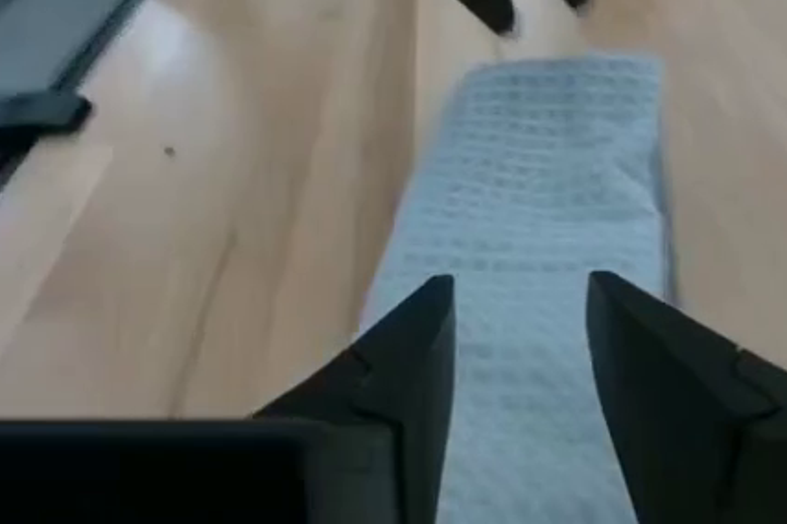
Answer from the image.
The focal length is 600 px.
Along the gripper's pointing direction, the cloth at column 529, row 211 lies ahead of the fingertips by 11.9 centimetres.
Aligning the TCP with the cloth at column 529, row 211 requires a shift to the right.
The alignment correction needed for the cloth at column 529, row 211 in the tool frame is 1.6 centimetres right and 3.2 centimetres down.
